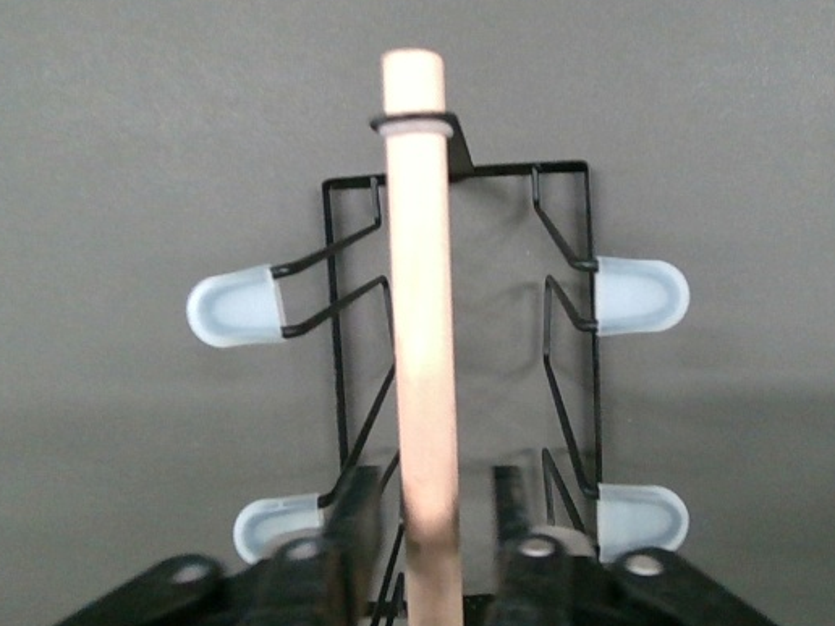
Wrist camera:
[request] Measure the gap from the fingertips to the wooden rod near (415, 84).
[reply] 4.4 in.
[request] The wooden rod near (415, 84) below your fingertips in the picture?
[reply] No.
